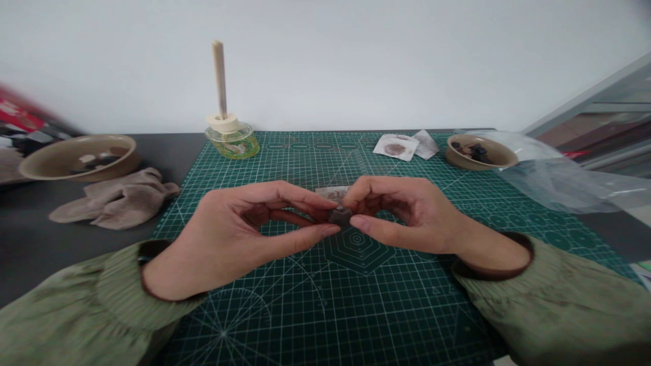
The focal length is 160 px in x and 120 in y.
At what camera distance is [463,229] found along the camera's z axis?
12.7cm

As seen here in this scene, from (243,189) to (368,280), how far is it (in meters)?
0.181

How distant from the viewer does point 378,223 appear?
0.383ft

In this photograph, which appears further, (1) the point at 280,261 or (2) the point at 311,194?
(1) the point at 280,261

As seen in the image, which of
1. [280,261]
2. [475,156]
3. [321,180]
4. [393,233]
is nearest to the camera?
[393,233]

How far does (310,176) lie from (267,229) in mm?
132

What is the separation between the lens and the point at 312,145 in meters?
0.323

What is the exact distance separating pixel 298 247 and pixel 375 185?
88mm

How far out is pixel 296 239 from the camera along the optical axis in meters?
0.111

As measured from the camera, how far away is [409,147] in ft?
1.028

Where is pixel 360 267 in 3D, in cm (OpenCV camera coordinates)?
(4.3, 12.6, 17.9)

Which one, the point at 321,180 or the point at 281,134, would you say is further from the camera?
the point at 281,134

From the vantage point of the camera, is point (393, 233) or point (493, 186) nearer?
point (393, 233)

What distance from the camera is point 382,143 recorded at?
31.9cm

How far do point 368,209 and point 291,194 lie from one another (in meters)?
0.089

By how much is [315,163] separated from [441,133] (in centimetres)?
33.6

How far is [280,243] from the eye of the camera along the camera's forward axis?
0.109 m

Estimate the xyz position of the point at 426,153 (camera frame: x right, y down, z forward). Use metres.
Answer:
(0.205, -0.081, 0.314)

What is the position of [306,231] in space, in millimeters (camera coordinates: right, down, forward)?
(-12, 47, 117)

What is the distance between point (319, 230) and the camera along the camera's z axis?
11.9cm

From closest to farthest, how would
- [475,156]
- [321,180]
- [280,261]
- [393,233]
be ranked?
[393,233]
[280,261]
[321,180]
[475,156]

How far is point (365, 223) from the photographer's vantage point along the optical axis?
0.120 m

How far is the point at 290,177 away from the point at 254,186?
145mm
